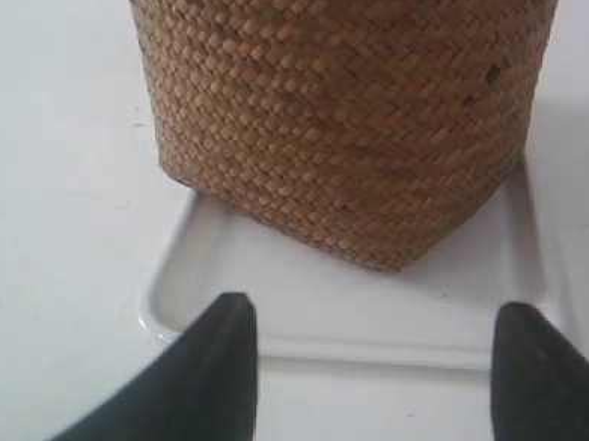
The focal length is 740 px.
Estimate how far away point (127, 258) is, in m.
0.353
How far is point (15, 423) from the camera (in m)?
0.277
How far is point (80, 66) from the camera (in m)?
0.508
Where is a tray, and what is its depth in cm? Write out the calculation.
Position in the image: (327, 309)
Edges: (144, 299), (544, 263)
Apparent size = √((544 - 144)² + (299 - 263)²) = 402 px
Physical size ≈ 18.7 cm
Distance from the camera = focal length × physical size / apparent size = 740 × 18.7 / 402 = 34.4 cm
